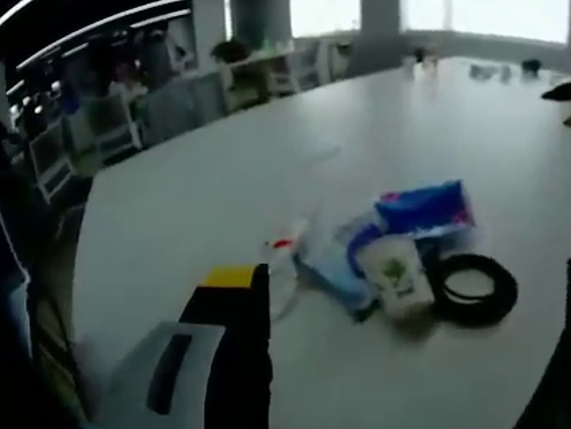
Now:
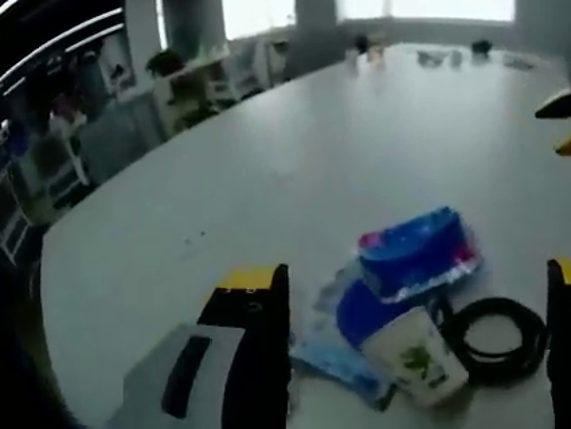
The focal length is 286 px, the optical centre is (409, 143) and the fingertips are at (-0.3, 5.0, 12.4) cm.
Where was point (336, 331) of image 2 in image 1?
[344, 259]
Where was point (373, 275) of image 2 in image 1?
[383, 219]
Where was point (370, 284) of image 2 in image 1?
[379, 226]
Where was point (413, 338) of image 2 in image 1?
[396, 251]
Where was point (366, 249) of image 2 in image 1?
[383, 200]
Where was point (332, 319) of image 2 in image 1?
[343, 250]
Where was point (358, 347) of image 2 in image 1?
[357, 271]
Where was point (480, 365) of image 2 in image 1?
[453, 304]
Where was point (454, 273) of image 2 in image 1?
[449, 229]
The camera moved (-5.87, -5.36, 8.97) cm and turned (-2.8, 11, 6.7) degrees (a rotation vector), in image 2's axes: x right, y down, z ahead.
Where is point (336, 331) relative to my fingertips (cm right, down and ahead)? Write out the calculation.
Match in image 1: (344, 259)
Lens distortion: too large to triangulate
Estimated depth ≈ 25.1 cm
Right of the camera ≈ -7.8 cm
Down from the camera ≈ 20.1 cm
Offset = (right, down, depth) − fingertips = (-7.8, 20.1, 25.1) − (-0.3, 5.0, 12.4) = (-7.5, 15.1, 12.7) cm
Between the fingers? no
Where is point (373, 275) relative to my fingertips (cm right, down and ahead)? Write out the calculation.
Match in image 1: (383, 219)
Lens distortion: too large to triangulate
Estimated depth ≈ 30.0 cm
Right of the camera ≈ -4.1 cm
Down from the camera ≈ 15.1 cm
Offset = (right, down, depth) − fingertips = (-4.1, 15.1, 30.0) − (-0.3, 5.0, 12.4) = (-3.8, 10.1, 17.6) cm
Between the fingers? no
